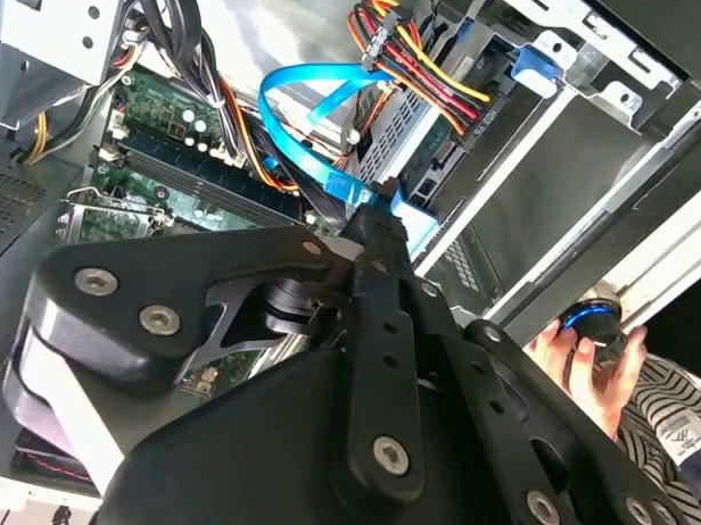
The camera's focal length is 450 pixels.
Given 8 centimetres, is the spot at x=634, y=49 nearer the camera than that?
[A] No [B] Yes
[A]
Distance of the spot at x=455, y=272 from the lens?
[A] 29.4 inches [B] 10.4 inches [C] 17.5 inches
[B]
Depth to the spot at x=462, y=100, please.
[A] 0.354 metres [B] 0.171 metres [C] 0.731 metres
[B]
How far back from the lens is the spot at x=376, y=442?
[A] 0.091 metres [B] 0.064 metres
[B]
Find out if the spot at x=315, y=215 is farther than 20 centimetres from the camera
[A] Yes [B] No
[A]
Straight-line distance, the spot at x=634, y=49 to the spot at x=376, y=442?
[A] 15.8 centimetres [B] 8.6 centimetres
[A]
